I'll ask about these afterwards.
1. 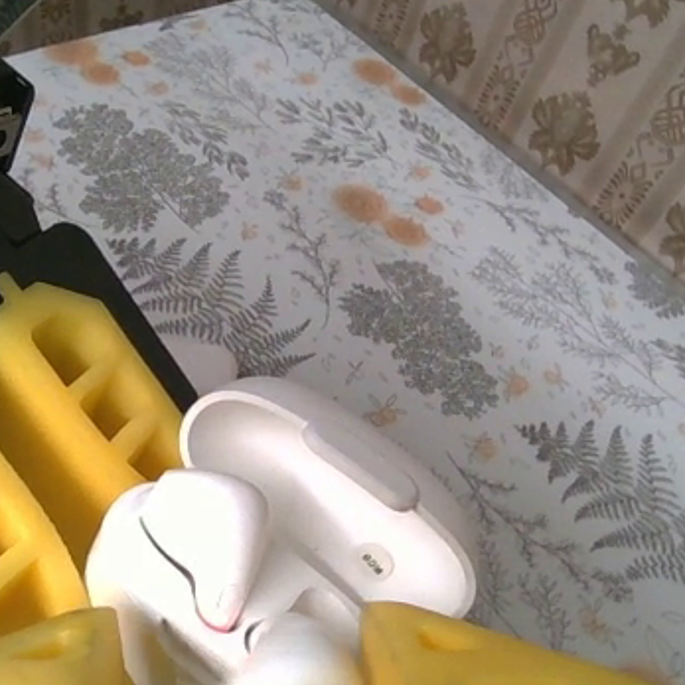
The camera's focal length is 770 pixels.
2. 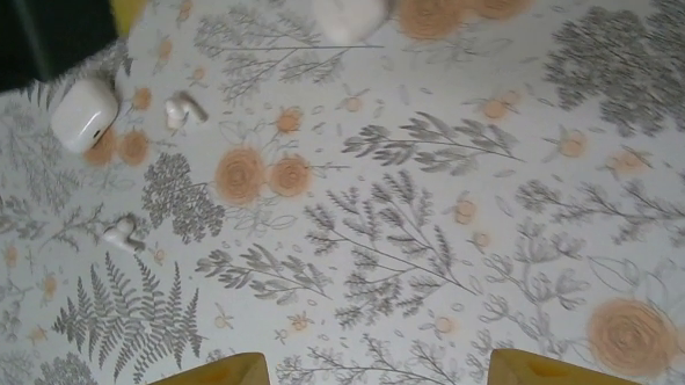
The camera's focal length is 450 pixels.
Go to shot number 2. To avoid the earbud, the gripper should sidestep right.
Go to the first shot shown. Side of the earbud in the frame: left.
